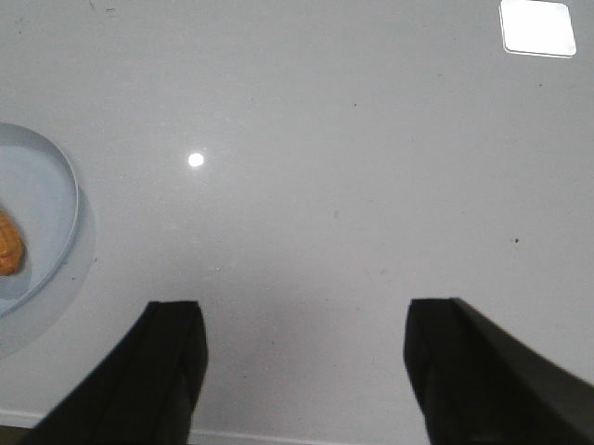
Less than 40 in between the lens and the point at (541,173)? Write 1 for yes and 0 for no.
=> 1
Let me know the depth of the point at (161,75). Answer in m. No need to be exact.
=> Approximately 0.45 m.
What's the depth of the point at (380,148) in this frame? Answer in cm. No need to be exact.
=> Roughly 42 cm.
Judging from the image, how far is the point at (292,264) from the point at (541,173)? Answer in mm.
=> The distance is about 240 mm.
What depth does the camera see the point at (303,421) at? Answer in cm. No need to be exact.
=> Roughly 33 cm from the viewpoint.
